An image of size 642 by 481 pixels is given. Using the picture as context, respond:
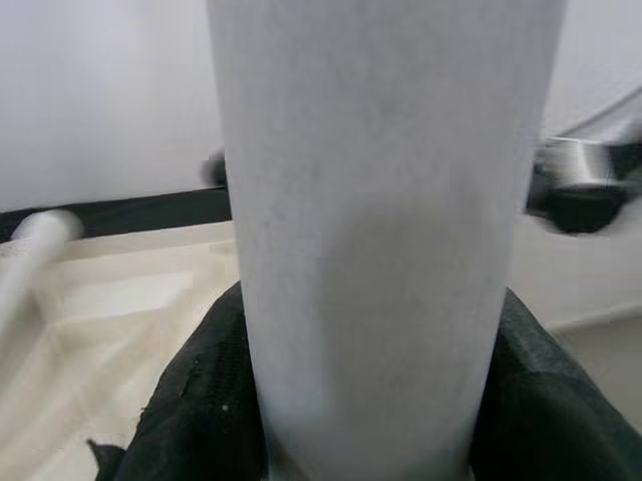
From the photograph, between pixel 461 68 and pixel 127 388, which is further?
pixel 127 388

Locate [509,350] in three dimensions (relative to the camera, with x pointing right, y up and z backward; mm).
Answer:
(28, -17, -62)

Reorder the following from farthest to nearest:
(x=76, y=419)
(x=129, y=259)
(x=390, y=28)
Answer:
(x=129, y=259) → (x=76, y=419) → (x=390, y=28)

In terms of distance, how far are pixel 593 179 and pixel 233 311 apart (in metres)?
0.36

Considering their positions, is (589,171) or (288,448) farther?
(589,171)

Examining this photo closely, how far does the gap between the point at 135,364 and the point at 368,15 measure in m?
0.37

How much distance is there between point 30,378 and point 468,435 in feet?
1.31

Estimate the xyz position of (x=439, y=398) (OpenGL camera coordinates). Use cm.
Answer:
(1.6, -2.2, -5.6)

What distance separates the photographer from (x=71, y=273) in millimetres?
452

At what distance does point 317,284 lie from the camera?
54 mm

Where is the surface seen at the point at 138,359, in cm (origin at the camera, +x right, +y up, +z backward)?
(-16.0, -10.4, -35.1)

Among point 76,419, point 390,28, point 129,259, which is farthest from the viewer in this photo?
point 129,259

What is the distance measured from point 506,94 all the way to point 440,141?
0.034 ft

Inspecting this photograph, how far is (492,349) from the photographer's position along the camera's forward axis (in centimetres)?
6.0

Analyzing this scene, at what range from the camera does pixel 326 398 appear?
5.6 cm

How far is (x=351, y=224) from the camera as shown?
0.180 ft

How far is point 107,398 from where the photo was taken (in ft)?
1.04

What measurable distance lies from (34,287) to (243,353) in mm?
445

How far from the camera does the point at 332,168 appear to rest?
5.5 centimetres

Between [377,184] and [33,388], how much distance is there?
0.39 m

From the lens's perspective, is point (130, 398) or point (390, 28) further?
point (130, 398)

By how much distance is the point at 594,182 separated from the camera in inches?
13.05

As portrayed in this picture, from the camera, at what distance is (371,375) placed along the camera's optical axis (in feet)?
0.18
